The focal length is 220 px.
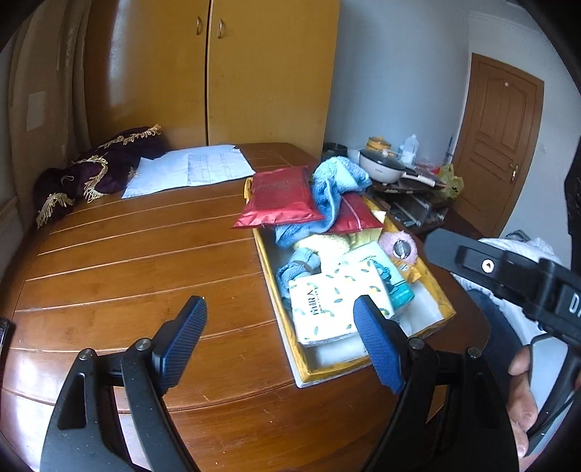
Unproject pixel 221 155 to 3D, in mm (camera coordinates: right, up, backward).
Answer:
(-160, 229, -575)

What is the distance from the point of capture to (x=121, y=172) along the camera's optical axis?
417 millimetres

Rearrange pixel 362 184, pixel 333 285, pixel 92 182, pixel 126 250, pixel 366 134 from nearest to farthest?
pixel 333 285 → pixel 126 250 → pixel 362 184 → pixel 92 182 → pixel 366 134

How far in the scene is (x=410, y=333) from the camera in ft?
0.612

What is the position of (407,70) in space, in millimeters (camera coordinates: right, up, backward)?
(1048, 1373, -1213)

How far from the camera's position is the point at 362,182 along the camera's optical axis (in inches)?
11.98

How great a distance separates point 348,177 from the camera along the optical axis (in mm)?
283

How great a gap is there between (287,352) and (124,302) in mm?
182

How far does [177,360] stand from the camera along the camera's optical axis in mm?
70

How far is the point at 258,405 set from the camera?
5.59 inches

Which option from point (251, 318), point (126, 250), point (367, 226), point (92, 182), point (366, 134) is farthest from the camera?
point (366, 134)

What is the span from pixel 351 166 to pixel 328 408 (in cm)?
29.1

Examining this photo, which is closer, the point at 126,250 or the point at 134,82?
the point at 126,250

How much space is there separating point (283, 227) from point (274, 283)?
68mm

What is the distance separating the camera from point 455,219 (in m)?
1.996

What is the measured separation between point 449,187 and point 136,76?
2.050 m

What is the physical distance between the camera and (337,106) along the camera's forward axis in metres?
1.297

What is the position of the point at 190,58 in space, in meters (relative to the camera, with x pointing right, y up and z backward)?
(-0.263, 0.529, -0.460)

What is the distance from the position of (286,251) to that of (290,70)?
0.654 m

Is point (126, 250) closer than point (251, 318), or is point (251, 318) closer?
point (251, 318)

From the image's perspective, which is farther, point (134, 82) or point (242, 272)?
point (134, 82)

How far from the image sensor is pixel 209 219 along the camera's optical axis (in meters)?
0.333

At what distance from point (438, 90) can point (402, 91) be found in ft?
1.978
